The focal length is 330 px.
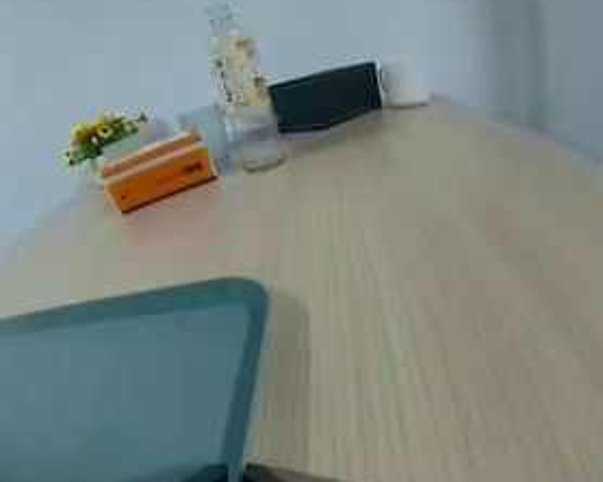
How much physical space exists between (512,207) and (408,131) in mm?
283

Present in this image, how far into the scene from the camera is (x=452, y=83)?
0.801 m

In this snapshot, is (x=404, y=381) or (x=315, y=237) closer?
(x=404, y=381)

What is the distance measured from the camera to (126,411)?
0.423 ft

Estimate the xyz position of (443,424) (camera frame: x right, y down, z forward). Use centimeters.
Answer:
(5.5, 6.5, 10.7)

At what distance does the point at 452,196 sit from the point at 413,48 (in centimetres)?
67.4

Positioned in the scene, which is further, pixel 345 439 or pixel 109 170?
pixel 109 170

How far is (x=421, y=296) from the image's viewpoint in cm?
17.2

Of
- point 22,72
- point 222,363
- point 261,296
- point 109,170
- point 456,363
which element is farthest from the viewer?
point 22,72

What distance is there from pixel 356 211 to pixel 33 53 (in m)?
1.076

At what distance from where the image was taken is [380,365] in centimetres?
13.7

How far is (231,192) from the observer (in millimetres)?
407

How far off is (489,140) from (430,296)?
1.023 feet

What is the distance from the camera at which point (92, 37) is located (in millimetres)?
739

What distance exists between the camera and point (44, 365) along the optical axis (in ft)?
0.535

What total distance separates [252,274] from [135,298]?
0.083 metres

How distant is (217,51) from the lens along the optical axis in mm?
389

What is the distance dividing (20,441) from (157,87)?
90.5 centimetres

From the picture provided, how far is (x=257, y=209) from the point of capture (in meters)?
0.332

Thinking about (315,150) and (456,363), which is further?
(315,150)

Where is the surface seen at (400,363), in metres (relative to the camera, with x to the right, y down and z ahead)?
(0.045, 0.052, 0.136)

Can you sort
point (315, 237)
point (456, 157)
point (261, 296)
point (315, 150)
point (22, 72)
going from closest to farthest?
point (261, 296)
point (315, 237)
point (456, 157)
point (315, 150)
point (22, 72)

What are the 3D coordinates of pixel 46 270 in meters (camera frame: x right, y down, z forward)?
(-0.321, 0.025, 0.339)
